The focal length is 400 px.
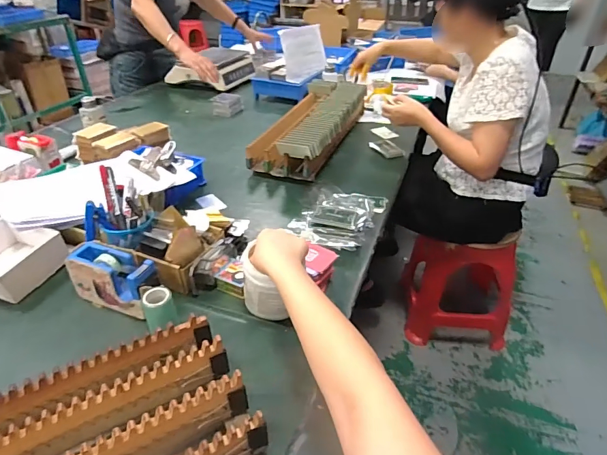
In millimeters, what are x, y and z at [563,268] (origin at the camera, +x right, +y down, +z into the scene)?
(1156, 183, 1766)

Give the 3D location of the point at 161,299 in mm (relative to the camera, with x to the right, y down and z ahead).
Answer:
(-197, 100, 557)

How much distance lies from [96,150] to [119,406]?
0.771 metres

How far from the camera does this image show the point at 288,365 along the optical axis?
21.32 inches

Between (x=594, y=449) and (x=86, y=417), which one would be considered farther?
(x=594, y=449)

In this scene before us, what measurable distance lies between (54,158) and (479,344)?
59.83 inches

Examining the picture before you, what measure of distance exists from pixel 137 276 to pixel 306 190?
1.627 feet

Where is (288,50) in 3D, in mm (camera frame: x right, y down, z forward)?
(-52, -622, 1402)

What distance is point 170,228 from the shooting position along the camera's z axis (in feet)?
2.252

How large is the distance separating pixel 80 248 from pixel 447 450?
119.5 cm

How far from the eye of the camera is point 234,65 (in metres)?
1.627

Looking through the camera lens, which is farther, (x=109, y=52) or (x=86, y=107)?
(x=109, y=52)

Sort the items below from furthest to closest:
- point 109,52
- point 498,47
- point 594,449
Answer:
1. point 109,52
2. point 594,449
3. point 498,47

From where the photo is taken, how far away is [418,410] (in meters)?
1.306

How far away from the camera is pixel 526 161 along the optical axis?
106.9cm

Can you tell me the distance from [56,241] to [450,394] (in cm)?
123.8

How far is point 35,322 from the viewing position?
599 mm

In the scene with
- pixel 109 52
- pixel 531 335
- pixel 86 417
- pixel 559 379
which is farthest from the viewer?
pixel 109 52

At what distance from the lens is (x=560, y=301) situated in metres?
1.624

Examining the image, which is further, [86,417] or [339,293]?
[339,293]

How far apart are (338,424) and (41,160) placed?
1014 mm

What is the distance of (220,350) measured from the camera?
0.477 metres

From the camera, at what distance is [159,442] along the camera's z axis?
412 mm
